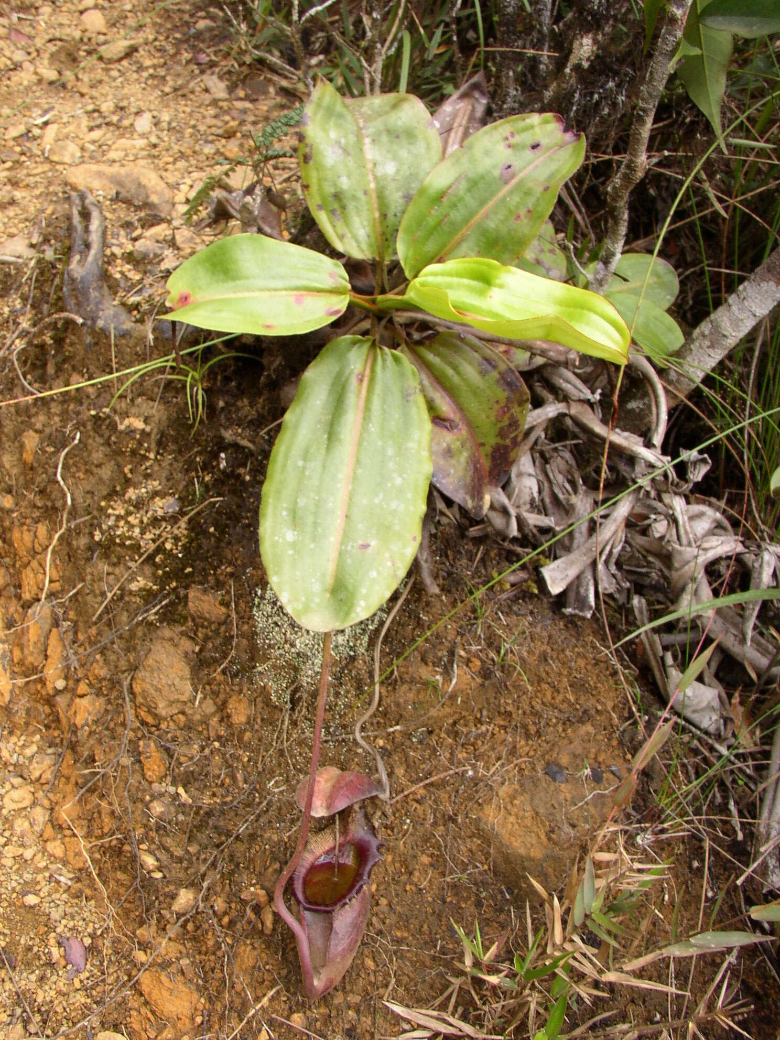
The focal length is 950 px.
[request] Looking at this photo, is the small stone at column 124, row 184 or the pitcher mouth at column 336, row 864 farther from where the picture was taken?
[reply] small stone
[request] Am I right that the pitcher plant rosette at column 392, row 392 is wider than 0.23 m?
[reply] yes
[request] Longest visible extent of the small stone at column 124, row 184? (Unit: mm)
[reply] 89
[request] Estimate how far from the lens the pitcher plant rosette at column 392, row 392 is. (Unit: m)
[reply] 0.618
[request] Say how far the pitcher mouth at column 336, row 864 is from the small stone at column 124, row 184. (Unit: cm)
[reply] 56.3
